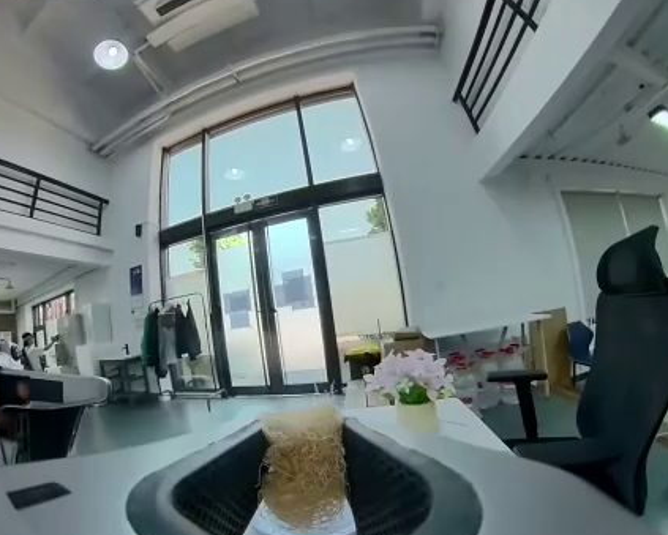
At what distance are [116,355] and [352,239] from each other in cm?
404.6

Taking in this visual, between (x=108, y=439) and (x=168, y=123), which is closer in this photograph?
(x=108, y=439)

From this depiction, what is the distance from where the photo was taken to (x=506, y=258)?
2479mm

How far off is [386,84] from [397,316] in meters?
3.25

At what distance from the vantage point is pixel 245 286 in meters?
3.04

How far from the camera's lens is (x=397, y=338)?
2.26 m

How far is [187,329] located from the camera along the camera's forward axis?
2.62 m

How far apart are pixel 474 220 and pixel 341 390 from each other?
2542 millimetres

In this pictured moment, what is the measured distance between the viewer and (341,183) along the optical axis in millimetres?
3142

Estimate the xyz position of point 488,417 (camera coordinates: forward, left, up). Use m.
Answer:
(1.572, -1.313, -1.172)

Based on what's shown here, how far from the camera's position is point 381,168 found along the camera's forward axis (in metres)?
2.88

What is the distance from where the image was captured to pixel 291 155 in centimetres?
333.3

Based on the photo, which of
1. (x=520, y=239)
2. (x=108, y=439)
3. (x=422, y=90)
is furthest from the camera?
(x=422, y=90)

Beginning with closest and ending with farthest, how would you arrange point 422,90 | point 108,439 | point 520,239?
point 108,439, point 520,239, point 422,90

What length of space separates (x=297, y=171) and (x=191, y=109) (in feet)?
7.44

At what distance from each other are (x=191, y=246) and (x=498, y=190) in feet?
13.75

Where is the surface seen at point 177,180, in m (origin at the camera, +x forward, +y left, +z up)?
(3.481, 2.594, 1.560)

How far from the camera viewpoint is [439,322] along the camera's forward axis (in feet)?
8.00

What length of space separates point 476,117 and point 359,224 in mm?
2071

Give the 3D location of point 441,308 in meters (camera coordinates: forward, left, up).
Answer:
(2.467, -1.164, -0.419)

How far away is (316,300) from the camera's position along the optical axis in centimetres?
292.5

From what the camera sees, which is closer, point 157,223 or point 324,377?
point 324,377

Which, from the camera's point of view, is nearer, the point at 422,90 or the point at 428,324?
the point at 428,324
